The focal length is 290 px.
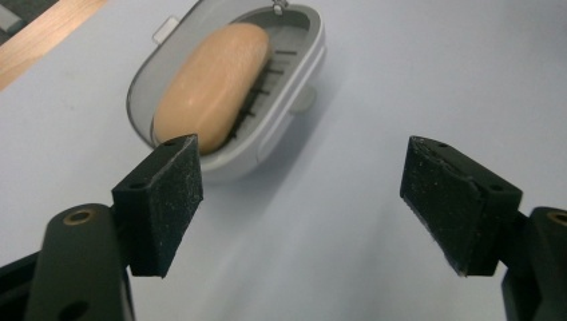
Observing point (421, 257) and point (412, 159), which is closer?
point (412, 159)

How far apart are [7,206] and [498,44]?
385mm

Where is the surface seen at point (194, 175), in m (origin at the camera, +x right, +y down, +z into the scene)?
(-0.031, 0.005, 0.101)

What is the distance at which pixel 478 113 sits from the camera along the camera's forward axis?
0.715 ft

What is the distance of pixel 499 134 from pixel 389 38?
0.112m

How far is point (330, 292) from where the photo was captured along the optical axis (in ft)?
0.576

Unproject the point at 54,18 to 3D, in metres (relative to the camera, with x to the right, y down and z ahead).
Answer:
(-0.214, -0.133, 0.269)

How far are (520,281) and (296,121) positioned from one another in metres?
0.164

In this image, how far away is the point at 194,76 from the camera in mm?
161

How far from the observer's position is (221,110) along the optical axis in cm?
15.4

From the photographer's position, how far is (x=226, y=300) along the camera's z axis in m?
0.174

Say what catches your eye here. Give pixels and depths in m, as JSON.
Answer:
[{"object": "soap", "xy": [213, 83], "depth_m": 0.157}]

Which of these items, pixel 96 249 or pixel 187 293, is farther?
pixel 187 293

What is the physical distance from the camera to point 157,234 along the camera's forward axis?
0.074 meters

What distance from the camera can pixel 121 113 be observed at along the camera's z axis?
214mm

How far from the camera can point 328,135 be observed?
0.688 ft

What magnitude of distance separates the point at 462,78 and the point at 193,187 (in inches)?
8.93

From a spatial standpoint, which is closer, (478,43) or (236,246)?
(236,246)
